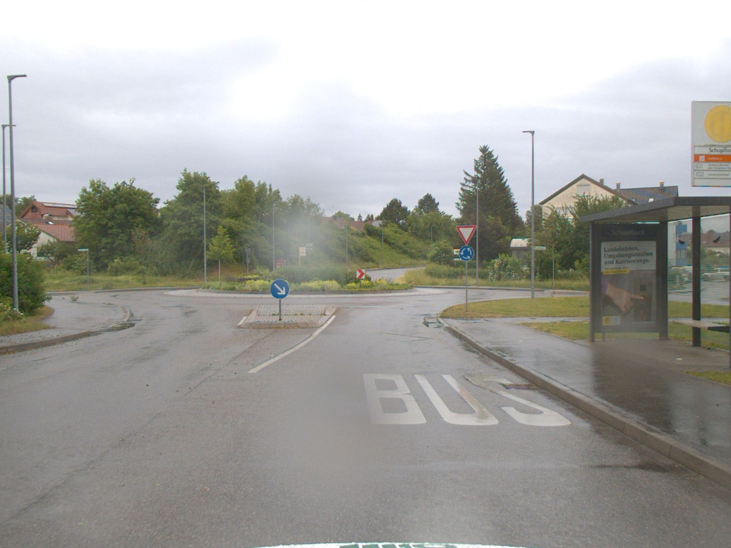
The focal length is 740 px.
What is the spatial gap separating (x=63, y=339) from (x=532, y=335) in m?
12.1

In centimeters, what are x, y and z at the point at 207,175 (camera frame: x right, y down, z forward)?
(-1712, -1018, 7979)

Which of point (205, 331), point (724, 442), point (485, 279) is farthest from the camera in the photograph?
point (485, 279)

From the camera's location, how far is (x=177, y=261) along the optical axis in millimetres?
78110

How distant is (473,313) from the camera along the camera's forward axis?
28.6 meters

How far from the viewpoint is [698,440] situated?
6.59 metres

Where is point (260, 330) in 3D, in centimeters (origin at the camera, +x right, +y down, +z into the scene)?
(-314, 160, 2201)

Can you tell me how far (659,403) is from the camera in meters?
8.40

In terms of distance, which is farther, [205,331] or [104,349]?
[205,331]

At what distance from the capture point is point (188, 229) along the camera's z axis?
76.2m

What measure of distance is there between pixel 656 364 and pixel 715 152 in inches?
142

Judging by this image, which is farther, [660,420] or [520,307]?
[520,307]

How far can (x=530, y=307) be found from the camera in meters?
31.3

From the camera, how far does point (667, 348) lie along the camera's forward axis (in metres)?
13.6

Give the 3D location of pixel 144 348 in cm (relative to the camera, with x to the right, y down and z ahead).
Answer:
(-517, 165, 1719)

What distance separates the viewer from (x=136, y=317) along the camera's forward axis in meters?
29.7

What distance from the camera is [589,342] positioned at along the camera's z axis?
15.5 m

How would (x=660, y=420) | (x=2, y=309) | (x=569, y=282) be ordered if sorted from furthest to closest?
(x=569, y=282) > (x=2, y=309) > (x=660, y=420)

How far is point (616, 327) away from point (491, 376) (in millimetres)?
5097

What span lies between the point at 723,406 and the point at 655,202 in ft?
14.6

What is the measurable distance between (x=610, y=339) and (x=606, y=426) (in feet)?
26.5

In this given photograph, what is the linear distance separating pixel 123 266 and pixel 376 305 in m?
51.0
